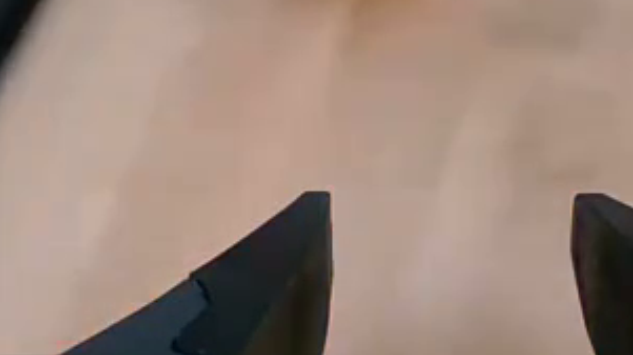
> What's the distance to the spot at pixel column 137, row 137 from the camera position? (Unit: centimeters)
Approx. 23.8 centimeters
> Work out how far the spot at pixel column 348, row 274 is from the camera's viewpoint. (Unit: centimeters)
Approx. 21.2 centimeters
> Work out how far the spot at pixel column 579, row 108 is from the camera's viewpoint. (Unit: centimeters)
Approx. 21.1 centimeters
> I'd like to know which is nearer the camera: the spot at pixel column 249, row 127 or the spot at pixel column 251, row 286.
The spot at pixel column 251, row 286
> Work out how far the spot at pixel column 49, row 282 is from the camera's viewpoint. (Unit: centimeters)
Approx. 23.0 centimeters
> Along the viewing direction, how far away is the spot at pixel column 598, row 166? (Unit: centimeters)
Approx. 20.5 centimeters
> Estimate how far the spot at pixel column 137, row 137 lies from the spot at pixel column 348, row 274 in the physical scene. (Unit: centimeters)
Approx. 8.6 centimeters
